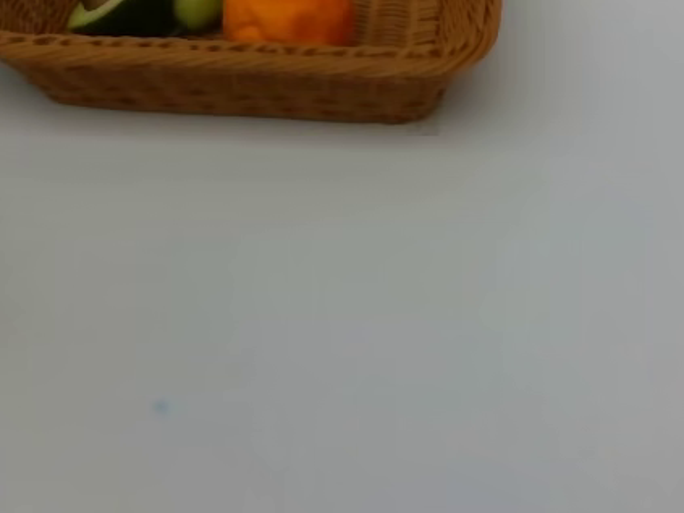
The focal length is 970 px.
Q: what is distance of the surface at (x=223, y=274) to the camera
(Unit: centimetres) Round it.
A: Estimated at 49 centimetres.
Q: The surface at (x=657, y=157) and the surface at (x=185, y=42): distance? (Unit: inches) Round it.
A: That's roughly 10 inches.
